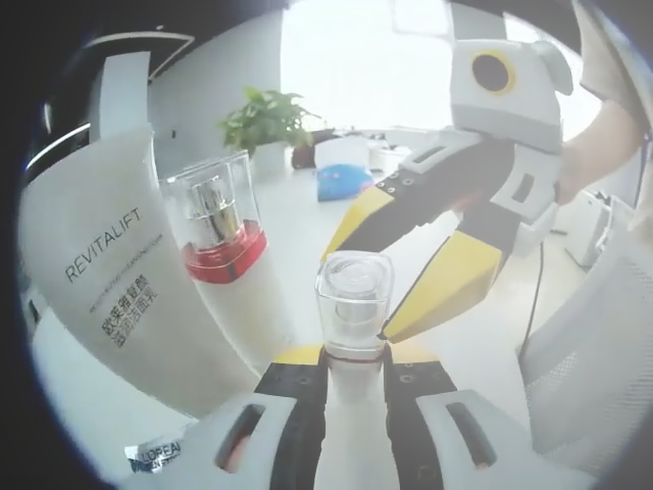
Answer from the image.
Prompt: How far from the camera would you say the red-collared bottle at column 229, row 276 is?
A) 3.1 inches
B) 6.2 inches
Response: A

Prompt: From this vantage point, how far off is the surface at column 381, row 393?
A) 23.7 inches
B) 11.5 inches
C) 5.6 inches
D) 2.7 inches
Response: C

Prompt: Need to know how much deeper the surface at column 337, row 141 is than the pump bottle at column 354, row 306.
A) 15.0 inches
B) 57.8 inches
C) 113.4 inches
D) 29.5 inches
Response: A

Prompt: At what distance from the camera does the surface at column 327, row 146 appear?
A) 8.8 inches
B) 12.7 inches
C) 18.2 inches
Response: C

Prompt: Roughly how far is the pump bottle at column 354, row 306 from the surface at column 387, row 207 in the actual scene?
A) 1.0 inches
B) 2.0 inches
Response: B

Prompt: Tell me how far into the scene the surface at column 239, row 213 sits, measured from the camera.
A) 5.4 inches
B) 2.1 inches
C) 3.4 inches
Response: C

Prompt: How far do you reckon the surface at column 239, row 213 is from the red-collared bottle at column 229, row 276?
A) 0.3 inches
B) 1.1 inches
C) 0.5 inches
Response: B

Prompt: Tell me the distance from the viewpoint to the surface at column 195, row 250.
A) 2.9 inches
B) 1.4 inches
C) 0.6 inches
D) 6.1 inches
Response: A

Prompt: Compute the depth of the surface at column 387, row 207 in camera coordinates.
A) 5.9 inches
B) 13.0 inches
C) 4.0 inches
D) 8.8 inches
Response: C

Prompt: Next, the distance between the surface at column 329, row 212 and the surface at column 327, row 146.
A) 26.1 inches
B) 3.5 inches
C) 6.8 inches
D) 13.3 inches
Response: C

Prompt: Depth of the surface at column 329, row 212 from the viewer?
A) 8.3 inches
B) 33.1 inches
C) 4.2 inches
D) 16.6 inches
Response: D

